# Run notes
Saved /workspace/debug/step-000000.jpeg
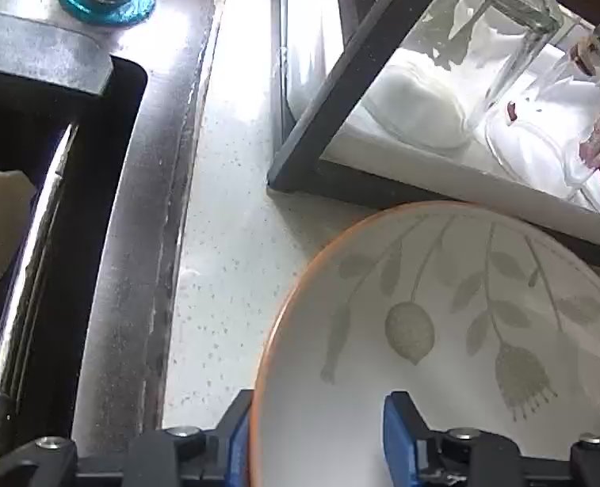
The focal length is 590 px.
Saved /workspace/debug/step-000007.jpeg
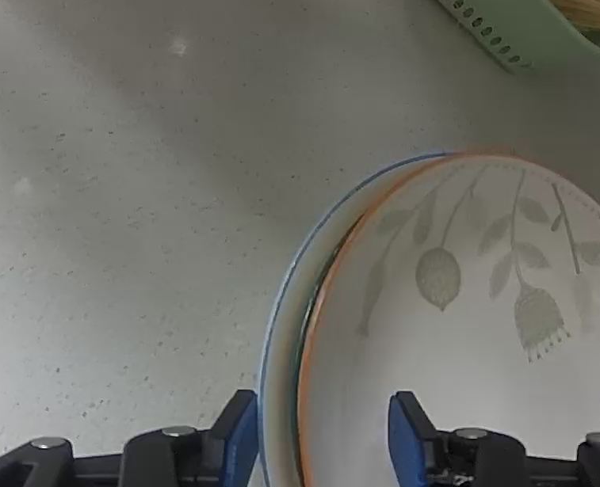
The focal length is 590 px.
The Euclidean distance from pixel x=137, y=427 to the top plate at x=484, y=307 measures 5.1 in.
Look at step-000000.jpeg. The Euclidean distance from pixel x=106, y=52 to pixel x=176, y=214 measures 3.3 in.
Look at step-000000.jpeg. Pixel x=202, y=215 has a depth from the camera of 8.2 in.
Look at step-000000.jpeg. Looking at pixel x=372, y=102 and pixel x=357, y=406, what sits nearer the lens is pixel x=357, y=406.
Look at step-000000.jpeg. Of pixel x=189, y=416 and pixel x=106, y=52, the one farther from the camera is pixel x=106, y=52.
